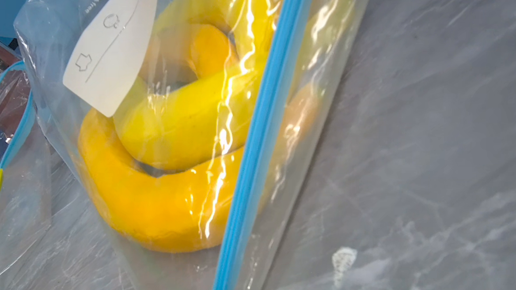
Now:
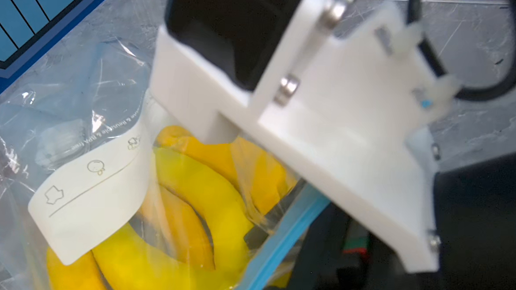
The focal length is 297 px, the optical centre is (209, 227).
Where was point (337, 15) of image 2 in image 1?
moved
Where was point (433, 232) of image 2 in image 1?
out of view
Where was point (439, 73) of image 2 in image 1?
moved
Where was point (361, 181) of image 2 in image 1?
out of view
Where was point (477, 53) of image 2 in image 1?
out of view
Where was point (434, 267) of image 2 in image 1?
out of view
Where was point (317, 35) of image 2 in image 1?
moved
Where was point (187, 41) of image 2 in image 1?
moved
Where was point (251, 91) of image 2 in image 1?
out of view
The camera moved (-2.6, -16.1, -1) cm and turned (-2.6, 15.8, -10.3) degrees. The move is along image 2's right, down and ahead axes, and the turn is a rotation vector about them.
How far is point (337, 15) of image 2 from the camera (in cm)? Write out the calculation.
Same point in image 1: it moved, so can't triangulate
Depth ≈ 6.4 cm
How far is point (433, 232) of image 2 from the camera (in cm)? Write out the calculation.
Same point in image 1: out of view, so can't triangulate
Depth ≈ 7.5 cm
